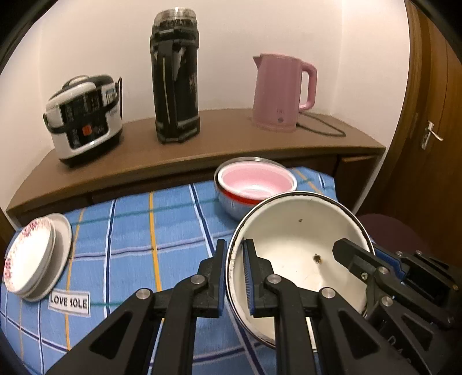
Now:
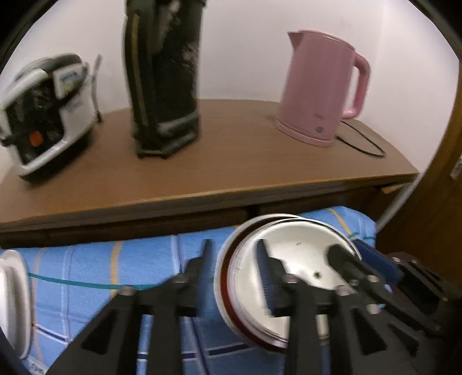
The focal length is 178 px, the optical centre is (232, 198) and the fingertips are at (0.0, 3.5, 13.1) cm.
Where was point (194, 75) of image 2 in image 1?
[195, 93]
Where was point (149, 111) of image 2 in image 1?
[171, 114]
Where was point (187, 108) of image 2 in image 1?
[193, 113]
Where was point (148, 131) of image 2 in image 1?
[169, 127]
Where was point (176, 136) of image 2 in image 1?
[187, 129]
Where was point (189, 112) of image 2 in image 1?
[194, 115]
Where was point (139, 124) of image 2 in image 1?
[163, 123]
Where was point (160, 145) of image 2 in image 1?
[178, 135]
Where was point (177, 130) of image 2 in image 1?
[188, 125]
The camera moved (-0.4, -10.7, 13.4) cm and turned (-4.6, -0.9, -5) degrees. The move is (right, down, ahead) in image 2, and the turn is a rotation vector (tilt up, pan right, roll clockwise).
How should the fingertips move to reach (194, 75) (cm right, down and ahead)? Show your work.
Match in image 1: (195, 93)
Lens distortion: too large to triangulate
Estimated depth ≈ 19.7 cm
Right of the camera ≈ -5.2 cm
Down from the camera ≈ -16.8 cm
Offset = (right, down, depth) − fingertips = (-5.2, -16.8, 19.7) − (0.0, 3.5, 13.1) = (-5.2, -20.3, 6.6) cm
Is that point where the fingertips would close? no
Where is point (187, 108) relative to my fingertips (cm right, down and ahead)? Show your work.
Match in image 1: (193, 113)
Lens distortion: too large to triangulate
Estimated depth ≈ 22.0 cm
Right of the camera ≈ -6.2 cm
Down from the camera ≈ -12.7 cm
Offset = (right, down, depth) − fingertips = (-6.2, -12.7, 22.0) − (0.0, 3.5, 13.1) = (-6.2, -16.2, 8.9) cm
Is that point where the fingertips would close? no
